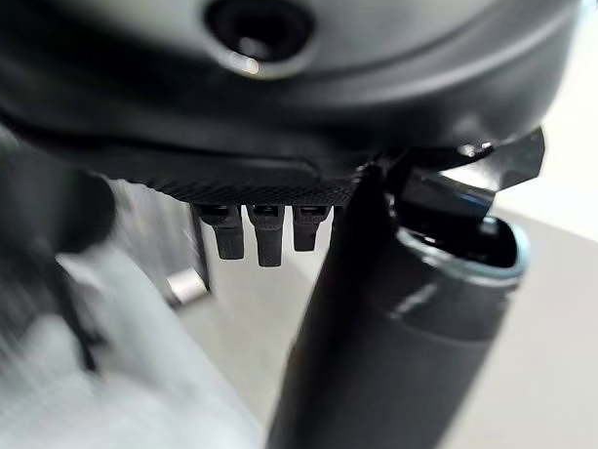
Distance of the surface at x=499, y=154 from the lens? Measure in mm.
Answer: Somewhere near 61 mm.
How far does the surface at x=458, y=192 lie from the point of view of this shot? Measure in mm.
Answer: 62 mm, roughly.
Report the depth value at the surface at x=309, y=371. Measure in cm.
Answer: It's roughly 8.0 cm from the lens.
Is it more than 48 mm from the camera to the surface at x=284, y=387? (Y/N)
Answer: Y.
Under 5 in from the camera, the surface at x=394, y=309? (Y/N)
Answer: Y.
